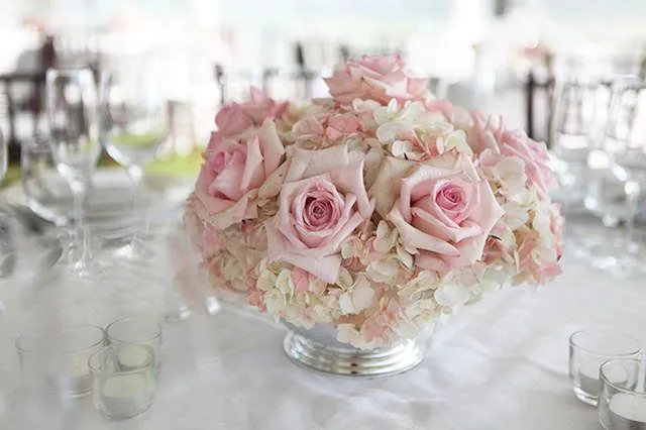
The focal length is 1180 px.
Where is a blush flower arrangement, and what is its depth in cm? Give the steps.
Position in the image: (369, 207)
Opposite edges: (188, 201), (557, 210)
Span in the image = √((557 − 188)² + (210 − 201)²) = 369 px
Actual span ≈ 29.2 cm
Depth = focal length × actual span / span in the image = 1180 × 29.2 / 369 = 93.4 cm
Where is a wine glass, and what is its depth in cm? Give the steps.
Position in the image: (74, 146)
Opposite edges: (68, 70), (84, 276)
Span in the image = √((84 − 68)² + (276 − 70)²) = 207 px
Actual span ≈ 25.5 cm
Depth = focal length × actual span / span in the image = 1180 × 25.5 / 207 = 145.4 cm
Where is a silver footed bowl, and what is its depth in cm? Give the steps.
Position in the image: (347, 355)
Opposite edges: (283, 345), (420, 361)
Span in the image = √((420 − 283)² + (361 − 345)²) = 138 px
Actual span ≈ 11.7 cm
Depth = focal length × actual span / span in the image = 1180 × 11.7 / 138 = 100.0 cm
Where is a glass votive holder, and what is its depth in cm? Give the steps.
Position in the image: (60, 358)
Opposite edges: (22, 369), (104, 344)
Span in the image = √((104 − 22)² + (369 − 344)²) = 86 px
Actual span ≈ 6.8 cm
Depth = focal length × actual span / span in the image = 1180 × 6.8 / 86 = 93.3 cm
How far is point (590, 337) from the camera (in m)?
1.00
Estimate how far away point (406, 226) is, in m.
0.89
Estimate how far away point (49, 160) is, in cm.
140.6
